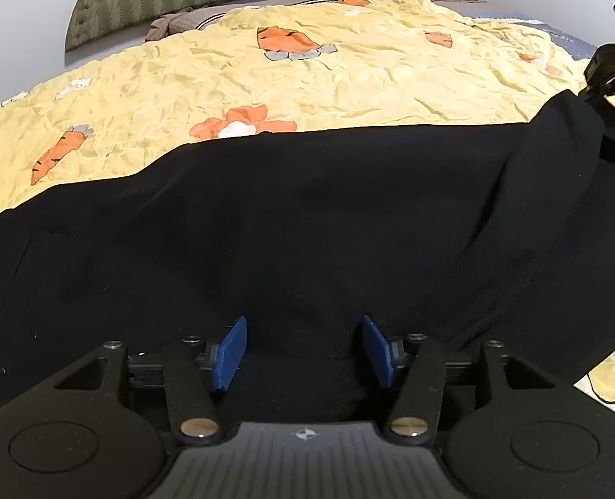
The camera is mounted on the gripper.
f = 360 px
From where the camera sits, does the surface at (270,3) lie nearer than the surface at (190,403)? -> nope
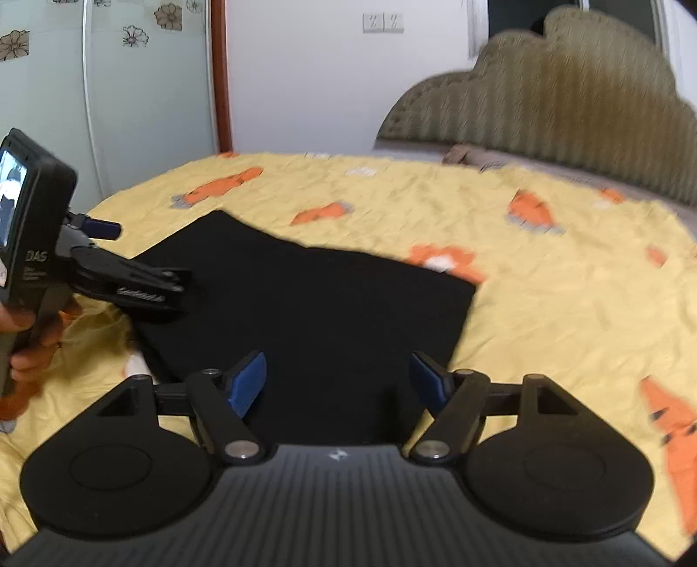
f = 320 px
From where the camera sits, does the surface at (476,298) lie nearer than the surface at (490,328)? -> nope
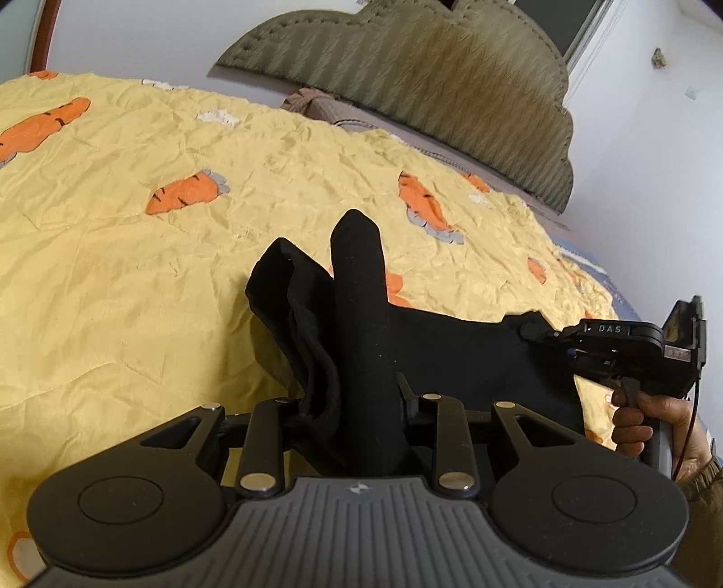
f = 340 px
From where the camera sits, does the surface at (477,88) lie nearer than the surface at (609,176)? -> yep
